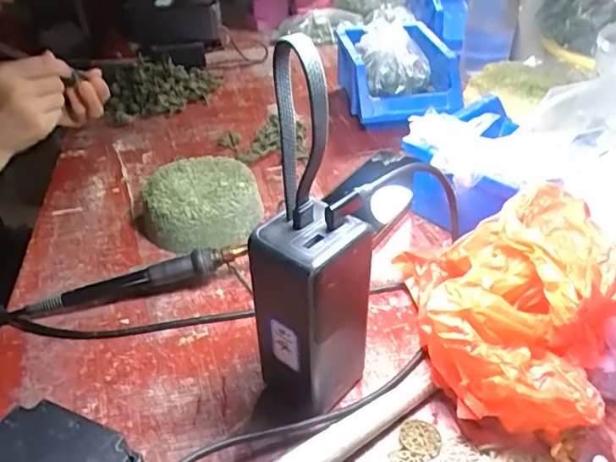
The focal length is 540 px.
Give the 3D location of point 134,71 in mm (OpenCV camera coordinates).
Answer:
(-247, -228, 773)

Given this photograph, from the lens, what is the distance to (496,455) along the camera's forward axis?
1.065 ft

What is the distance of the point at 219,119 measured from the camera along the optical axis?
0.743 meters

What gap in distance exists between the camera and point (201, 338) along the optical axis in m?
0.409

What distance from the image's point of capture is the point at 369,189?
307 mm

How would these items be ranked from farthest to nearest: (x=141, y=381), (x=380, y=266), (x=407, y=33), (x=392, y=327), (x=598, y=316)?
(x=407, y=33), (x=380, y=266), (x=392, y=327), (x=141, y=381), (x=598, y=316)

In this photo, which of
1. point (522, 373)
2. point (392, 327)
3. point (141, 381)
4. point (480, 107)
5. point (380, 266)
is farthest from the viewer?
point (480, 107)

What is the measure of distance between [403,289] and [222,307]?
148 mm

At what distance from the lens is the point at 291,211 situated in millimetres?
296

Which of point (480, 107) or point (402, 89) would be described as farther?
point (402, 89)

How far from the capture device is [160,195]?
48.7 centimetres

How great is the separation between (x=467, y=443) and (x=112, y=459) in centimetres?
20.5

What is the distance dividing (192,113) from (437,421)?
1.794ft

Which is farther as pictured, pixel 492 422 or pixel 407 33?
pixel 407 33

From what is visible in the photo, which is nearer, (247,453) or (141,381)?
(247,453)

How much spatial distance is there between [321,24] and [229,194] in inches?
26.01

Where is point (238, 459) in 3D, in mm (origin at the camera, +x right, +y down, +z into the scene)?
(-42, 139, 328)

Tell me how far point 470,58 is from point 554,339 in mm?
616

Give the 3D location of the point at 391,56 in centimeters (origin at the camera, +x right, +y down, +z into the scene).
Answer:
(10.6, -22.2, 68.7)

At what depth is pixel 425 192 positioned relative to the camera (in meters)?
0.521

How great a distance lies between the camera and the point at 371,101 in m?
0.666

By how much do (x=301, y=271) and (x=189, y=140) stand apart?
45.9 cm

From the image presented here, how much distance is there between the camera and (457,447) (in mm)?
330
